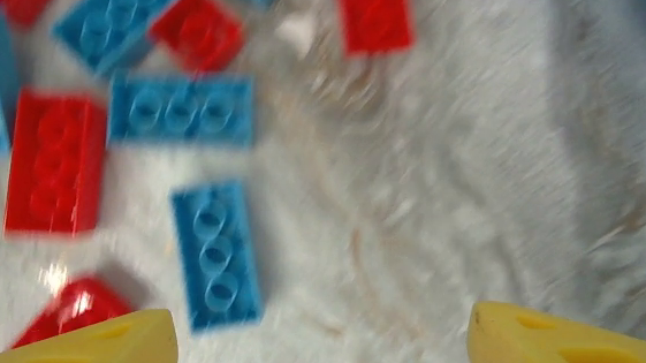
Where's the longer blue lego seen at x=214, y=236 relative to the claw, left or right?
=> Left.
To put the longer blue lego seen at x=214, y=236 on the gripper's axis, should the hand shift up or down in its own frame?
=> Down.
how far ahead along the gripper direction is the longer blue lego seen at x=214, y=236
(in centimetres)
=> About 9.7 cm.
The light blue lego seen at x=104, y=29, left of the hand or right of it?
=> Left.
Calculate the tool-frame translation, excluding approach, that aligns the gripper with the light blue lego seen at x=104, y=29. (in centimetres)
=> Left 10.0 cm, up 3.6 cm.
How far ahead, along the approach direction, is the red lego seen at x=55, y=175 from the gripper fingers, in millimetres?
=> About 108 mm.
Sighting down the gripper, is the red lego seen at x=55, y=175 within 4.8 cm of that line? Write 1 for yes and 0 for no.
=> 0
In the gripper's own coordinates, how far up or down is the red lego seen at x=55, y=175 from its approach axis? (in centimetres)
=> Down 2.1 cm.
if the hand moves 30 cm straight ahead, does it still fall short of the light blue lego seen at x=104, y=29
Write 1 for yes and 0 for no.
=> 0
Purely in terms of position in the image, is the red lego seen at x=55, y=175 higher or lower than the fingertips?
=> Higher.
